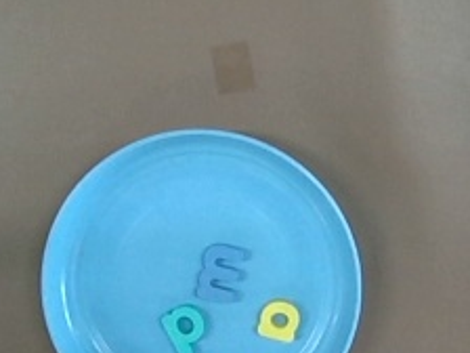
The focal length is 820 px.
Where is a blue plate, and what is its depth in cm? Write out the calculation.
Pixel: (200, 274)
Opposite edges: (43, 286), (359, 286)
Apparent size = 359 − 43 = 316 px
Actual size ≈ 19.8 cm
Distance = focal length × actual size ÷ apparent size = 820 × 19.8 ÷ 316 = 51.4 cm
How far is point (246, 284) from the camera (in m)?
0.52
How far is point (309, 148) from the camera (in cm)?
51.6
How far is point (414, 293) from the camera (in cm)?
52.8
